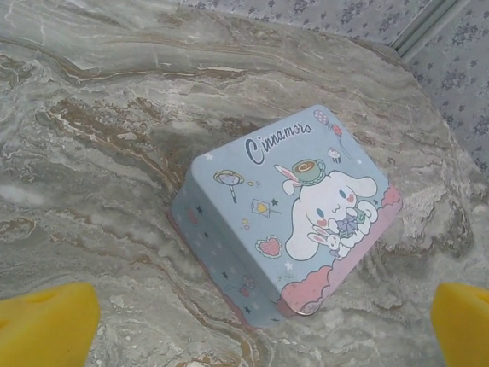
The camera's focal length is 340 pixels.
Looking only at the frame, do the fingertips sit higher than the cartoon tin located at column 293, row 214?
No.
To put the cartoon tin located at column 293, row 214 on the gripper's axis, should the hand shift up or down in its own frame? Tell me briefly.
The gripper should go down.
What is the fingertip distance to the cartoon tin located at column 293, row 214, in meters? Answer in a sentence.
The cartoon tin located at column 293, row 214 lies roughly 0.153 meters from the fingertips.
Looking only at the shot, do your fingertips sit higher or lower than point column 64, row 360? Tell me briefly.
The fingertips are higher in the shot.
